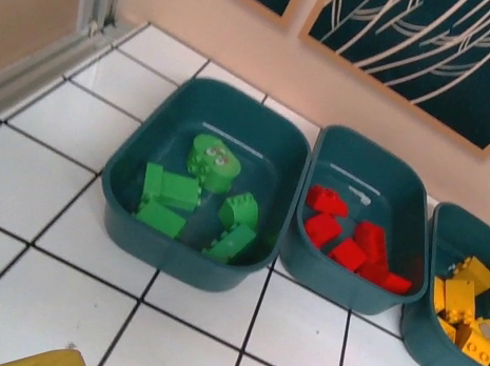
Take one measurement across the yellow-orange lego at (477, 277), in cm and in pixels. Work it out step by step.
Actual size ≈ 4.8 cm
Endpoints: (459, 264), (489, 286)
Apparent size = √((489 − 459)² + (286 − 264)²) = 37 px
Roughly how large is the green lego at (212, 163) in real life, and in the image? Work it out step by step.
Actual size ≈ 6.0 cm
Endpoints: (193, 143), (231, 184)
Apparent size = √((231 − 193)² + (184 − 143)²) = 56 px
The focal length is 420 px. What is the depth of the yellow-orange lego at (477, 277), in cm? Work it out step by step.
Distance = focal length × actual size ÷ apparent size = 420 × 4.8 ÷ 37 = 54.5 cm
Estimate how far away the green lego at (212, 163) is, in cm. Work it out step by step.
Distance = focal length × actual size ÷ apparent size = 420 × 6.0 ÷ 56 = 45.0 cm
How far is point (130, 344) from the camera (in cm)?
32.9
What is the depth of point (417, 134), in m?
0.623
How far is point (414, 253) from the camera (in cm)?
49.3
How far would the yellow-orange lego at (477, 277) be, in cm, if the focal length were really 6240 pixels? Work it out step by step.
Distance = focal length × actual size ÷ apparent size = 6240 × 4.8 ÷ 37 = 809.5 cm
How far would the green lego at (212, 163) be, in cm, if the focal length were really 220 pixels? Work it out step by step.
Distance = focal length × actual size ÷ apparent size = 220 × 6.0 ÷ 56 = 23.6 cm
